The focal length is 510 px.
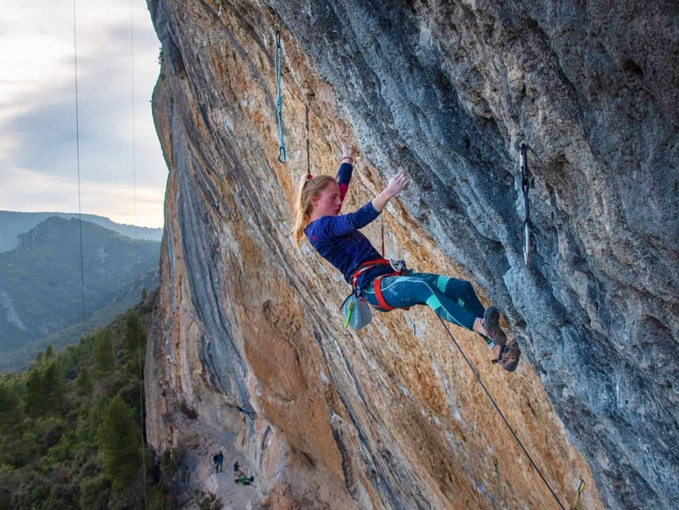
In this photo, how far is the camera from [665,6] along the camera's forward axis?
4.71 ft

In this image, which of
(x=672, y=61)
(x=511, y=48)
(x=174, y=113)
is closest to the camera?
(x=672, y=61)

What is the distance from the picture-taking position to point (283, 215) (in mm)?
6770

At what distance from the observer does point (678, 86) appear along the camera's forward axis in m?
1.54

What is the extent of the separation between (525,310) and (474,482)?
3266 mm

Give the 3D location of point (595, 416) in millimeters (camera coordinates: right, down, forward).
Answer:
(1366, 861, 2687)

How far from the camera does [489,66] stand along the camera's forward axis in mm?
2194

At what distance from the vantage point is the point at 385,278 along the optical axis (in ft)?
10.8

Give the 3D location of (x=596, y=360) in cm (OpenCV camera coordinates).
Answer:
(129, 53, 253)

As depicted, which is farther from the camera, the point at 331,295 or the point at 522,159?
the point at 331,295

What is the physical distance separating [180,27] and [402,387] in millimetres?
5685

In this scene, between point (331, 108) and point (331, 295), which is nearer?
point (331, 108)

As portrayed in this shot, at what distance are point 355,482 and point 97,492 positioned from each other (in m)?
10.7

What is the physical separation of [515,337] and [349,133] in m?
1.95

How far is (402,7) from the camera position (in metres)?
2.60

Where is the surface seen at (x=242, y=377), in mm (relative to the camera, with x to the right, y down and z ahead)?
(-2396, 3028, 12655)

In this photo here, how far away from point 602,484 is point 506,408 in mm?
1158

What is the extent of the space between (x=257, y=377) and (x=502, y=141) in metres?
9.60

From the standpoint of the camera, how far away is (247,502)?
13.1 m

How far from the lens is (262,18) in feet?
13.9

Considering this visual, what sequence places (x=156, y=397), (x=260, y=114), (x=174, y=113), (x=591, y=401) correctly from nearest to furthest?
1. (x=591, y=401)
2. (x=260, y=114)
3. (x=174, y=113)
4. (x=156, y=397)

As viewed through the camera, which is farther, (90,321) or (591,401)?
(90,321)

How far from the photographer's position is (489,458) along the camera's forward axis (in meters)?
4.78
